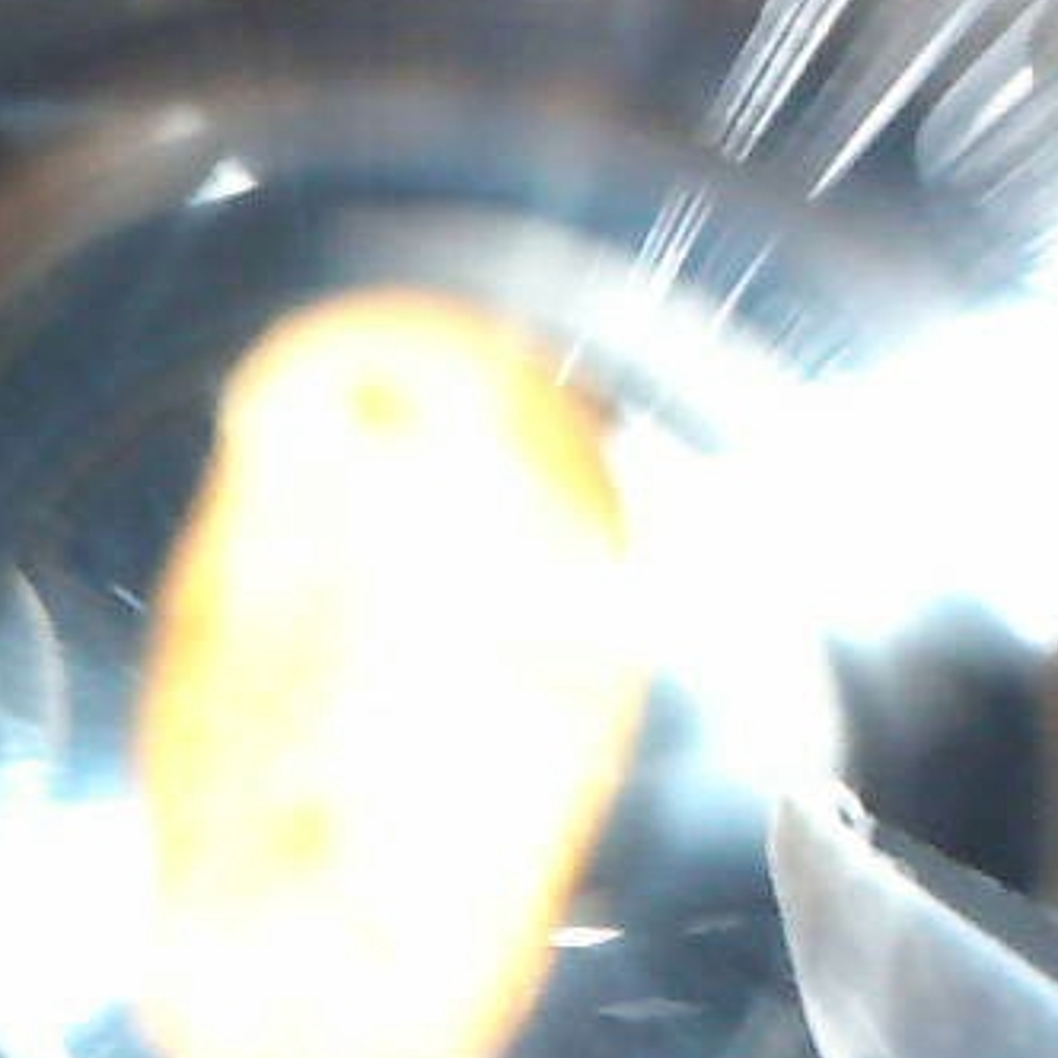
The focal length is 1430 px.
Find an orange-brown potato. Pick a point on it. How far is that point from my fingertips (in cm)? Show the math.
Where the fingertips would meet: at (317, 810), depth ≈ 13.4 cm
Orange-brown potato: at (374, 734), depth ≈ 15.6 cm
Forward = object depth - fingertip depth = 15.6 - 13.4 = 2.2 cm
Right of the fingertips ≈ 0.6 cm
Down from the fingertips ≈ -0.4 cm
Total distance = √(forward² + right² + down²) = √(2.2² + 0.6² + (-0.4)²) = 2.3 cm
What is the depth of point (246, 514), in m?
0.171
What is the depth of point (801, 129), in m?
0.190
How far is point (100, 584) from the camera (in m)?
0.211
